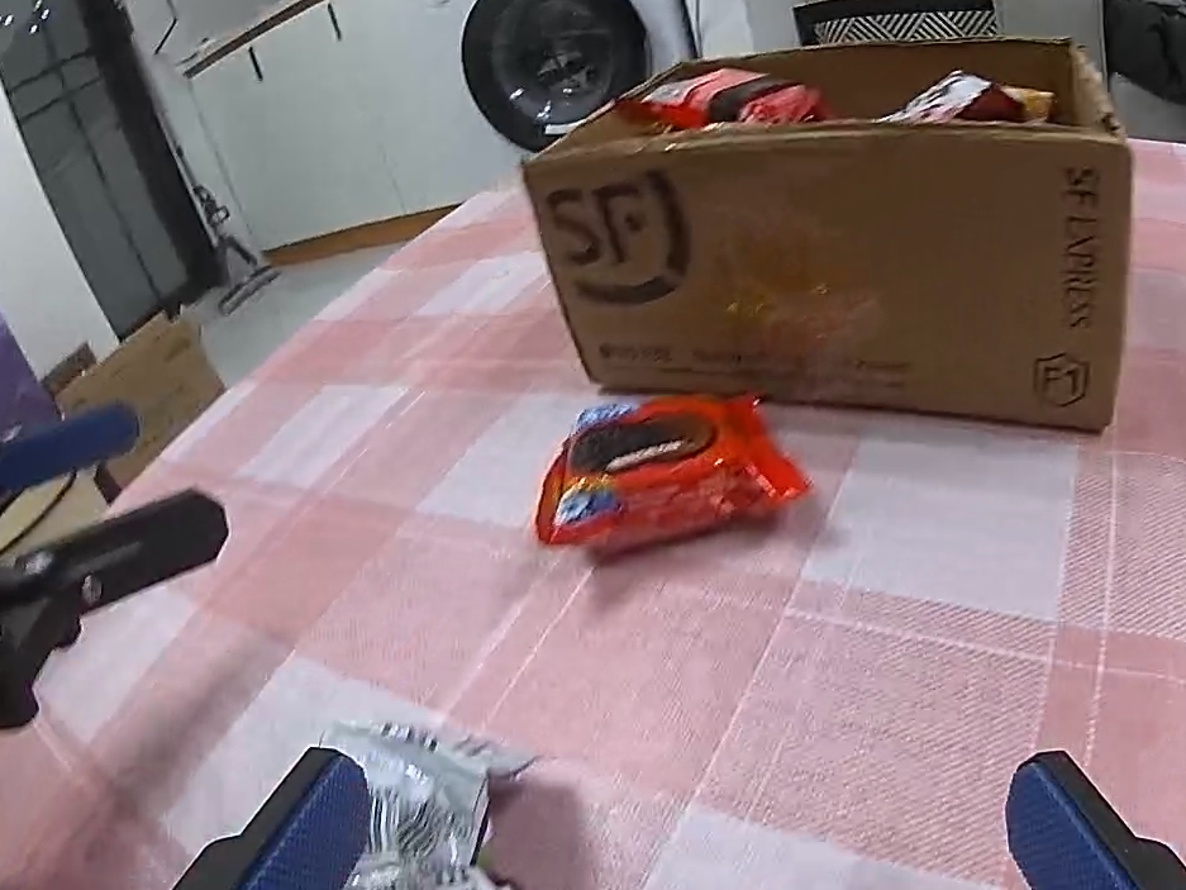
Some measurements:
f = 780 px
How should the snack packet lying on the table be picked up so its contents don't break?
Gently, with a light grip
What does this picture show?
A robot gripper's view of a checked tablecloth with a red snack packet on it, a silvery wrapper nearby and an open cardboard box holding more packets behind.
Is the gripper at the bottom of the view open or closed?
The gripper is open.
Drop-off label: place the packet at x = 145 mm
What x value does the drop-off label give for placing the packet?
The label gives an x value of 145 mm.
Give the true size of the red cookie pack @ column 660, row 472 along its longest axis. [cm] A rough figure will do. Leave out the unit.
8
